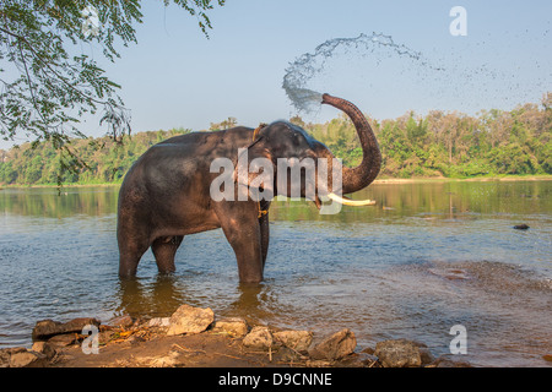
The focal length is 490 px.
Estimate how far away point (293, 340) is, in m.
4.547
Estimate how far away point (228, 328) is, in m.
4.910
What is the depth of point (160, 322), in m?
5.207
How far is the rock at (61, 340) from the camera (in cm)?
480.1
